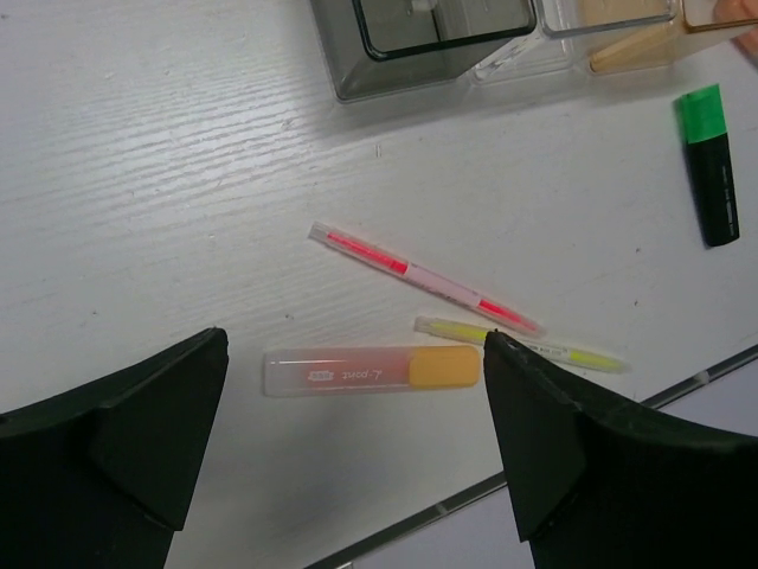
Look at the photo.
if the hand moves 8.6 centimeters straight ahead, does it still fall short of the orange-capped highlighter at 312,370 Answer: No.
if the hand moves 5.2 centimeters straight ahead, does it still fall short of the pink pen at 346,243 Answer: Yes.
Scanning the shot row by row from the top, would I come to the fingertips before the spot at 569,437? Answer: Yes.
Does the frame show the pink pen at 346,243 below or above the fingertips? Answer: The pink pen at 346,243 appears above the fingertips in the frame.
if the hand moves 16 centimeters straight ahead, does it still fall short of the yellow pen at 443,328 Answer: No.
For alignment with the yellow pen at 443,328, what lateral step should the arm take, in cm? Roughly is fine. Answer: Approximately 5 centimeters right.
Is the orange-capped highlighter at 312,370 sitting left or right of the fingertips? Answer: Confirmed: left.
